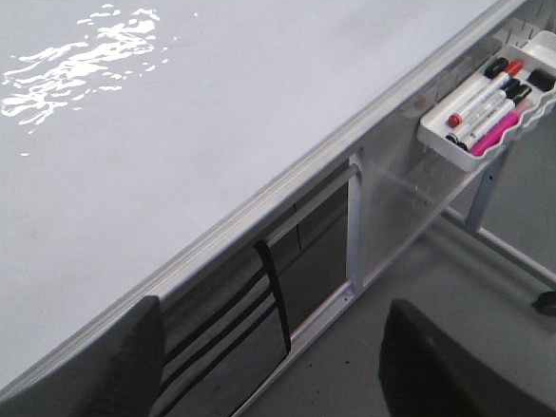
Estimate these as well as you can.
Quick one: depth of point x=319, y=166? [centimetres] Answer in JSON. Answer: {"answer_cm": 36.3}
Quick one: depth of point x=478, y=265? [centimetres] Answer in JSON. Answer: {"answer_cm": 120.8}
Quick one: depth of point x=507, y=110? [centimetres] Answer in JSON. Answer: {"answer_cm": 57.0}
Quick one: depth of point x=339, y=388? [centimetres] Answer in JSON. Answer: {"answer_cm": 105.5}
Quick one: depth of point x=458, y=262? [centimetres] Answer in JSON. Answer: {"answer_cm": 121.8}
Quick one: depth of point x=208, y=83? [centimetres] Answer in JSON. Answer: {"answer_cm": 31.2}
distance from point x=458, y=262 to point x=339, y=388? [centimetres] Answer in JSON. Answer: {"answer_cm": 44.9}
